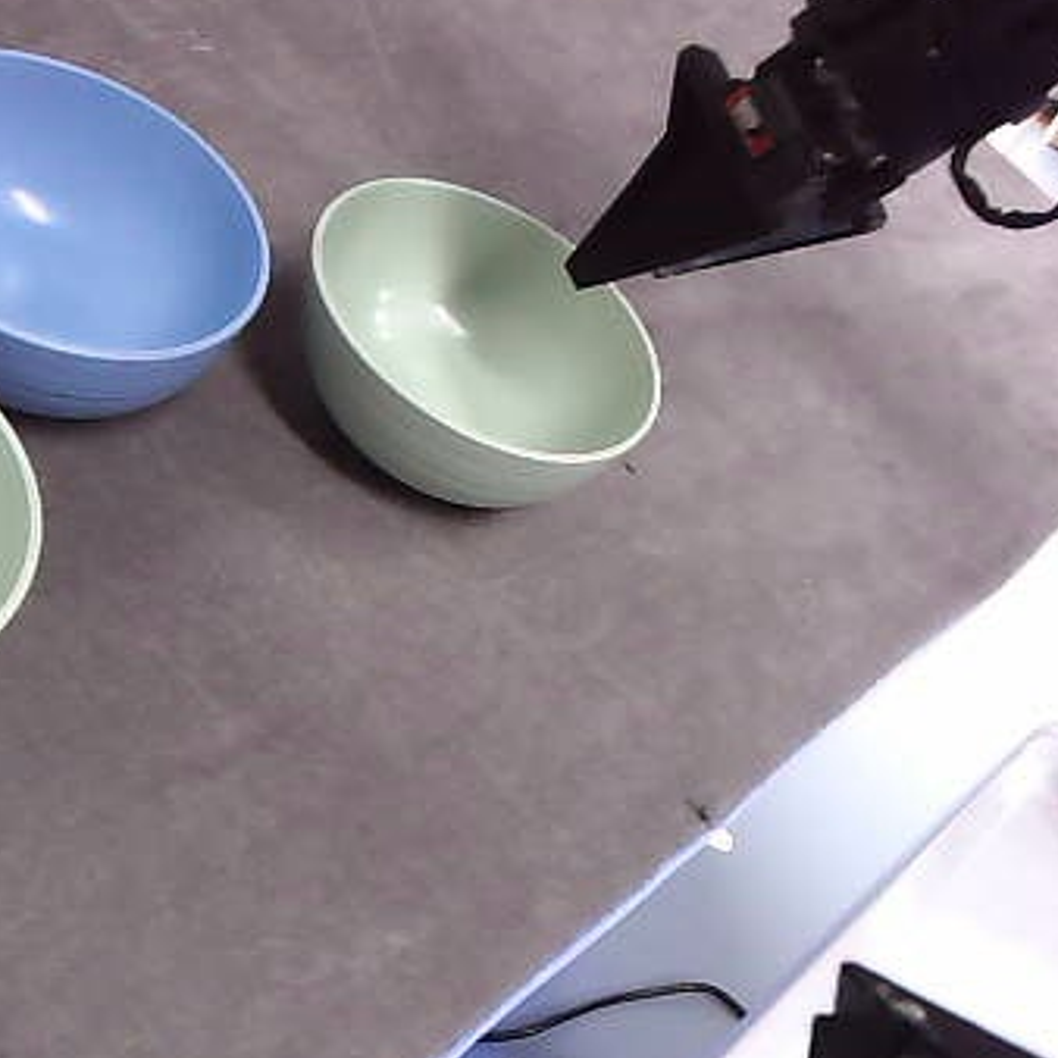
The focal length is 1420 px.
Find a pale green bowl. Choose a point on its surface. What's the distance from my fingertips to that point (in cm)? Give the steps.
Where the fingertips would meet: at (347, 1018), depth ≈ 13.3 cm
Pale green bowl: at (483, 377), depth ≈ 56.7 cm
Forward = object depth − fingertip depth = 56.7 − 13.3 = 43.4 cm
Right of the fingertips ≈ 5.4 cm
Down from the fingertips ≈ -16.8 cm
Distance = √(forward² + right² + down²) = √(43.4² + 5.4² + (-16.8)²) = 46.9 cm
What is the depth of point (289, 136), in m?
0.618
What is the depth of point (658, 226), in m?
0.492
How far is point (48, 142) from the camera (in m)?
0.493
